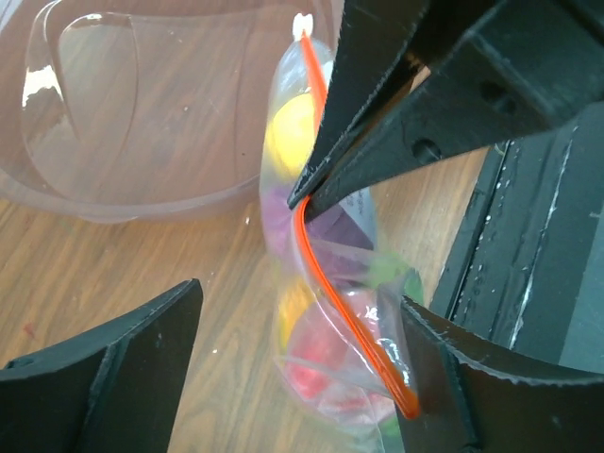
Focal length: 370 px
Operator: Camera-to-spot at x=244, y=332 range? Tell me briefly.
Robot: Around 405 mm.
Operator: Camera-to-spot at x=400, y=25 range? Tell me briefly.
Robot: Around 76 mm.
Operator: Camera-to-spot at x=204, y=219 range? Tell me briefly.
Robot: Around 440 mm.
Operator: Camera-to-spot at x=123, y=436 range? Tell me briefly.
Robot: Around 86 mm.
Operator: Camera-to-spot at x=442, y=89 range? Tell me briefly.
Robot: Around 78 mm.
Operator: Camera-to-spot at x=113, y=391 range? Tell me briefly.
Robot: Around 81 mm.
